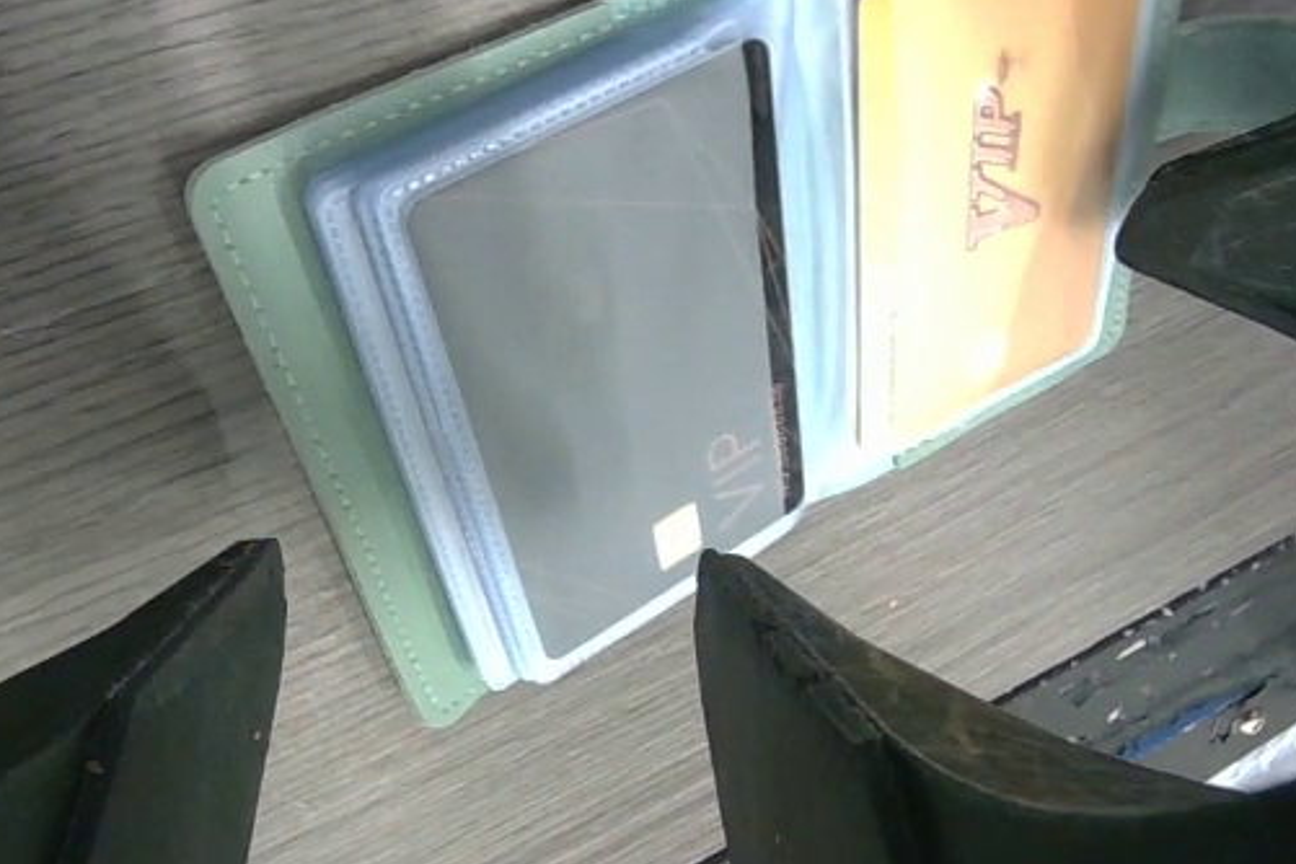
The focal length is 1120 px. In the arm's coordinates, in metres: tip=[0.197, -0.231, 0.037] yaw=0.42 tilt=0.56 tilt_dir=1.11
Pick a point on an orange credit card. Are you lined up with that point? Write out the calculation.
Orange credit card: pixel (994, 29)
Going straight down, the gripper lands at: (436, 513)
Error right in the picture ≈ 0.090 m
Error up in the picture ≈ 0.060 m
Picture right, in the arm's axes = (cos(yaw), sin(yaw)) = (cos(0.42), sin(0.42)) = (0.913, 0.408)
Picture up, in the arm's axes = (-sin(yaw), cos(yaw)) = (-0.408, 0.913)
Move = error right × picture right + error up × picture up = 0.090 × (0.913, 0.408) + 0.060 × (-0.408, 0.913) = (0.058, 0.091) m
Goal = tip + move = (0.197, -0.231) + (0.058, 0.091) = (0.255, -0.140) m
Distance to move = √(0.058² + 0.091²) = 0.108 m
Lined up (within 0.02 m)? 0.108 ≥ 0.02, so no
